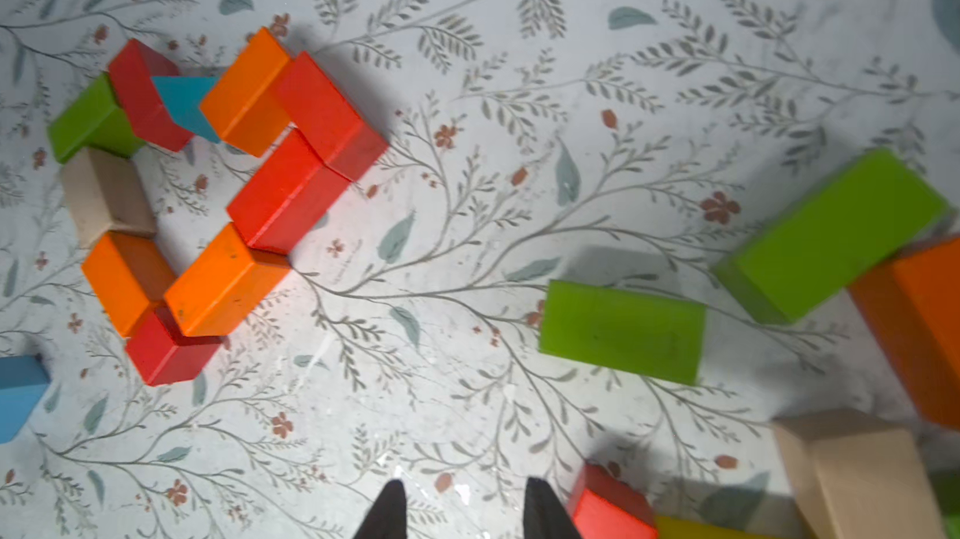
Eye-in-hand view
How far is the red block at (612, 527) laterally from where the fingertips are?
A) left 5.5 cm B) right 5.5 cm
B) right 5.5 cm
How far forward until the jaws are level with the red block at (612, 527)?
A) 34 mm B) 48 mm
A) 34 mm
